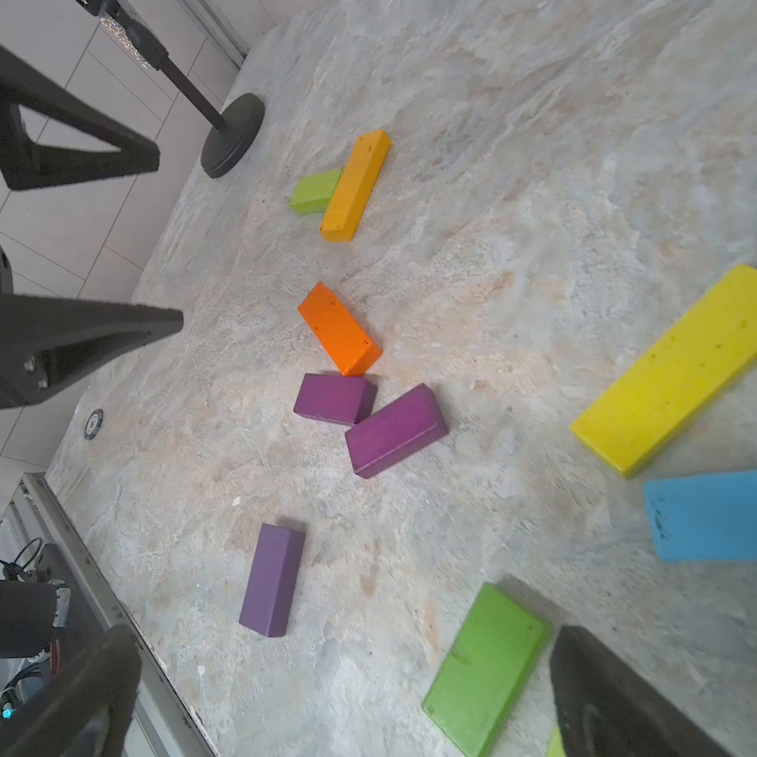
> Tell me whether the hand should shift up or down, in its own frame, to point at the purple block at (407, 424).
down
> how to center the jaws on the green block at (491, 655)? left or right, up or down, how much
0.063 metres right / 0.086 metres down
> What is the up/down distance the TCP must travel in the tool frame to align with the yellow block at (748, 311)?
0.043 metres up
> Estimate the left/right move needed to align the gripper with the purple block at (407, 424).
0.035 metres right
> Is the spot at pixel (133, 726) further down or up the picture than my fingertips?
down
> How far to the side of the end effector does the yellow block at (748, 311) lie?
0.159 metres right
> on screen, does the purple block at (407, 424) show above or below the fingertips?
above
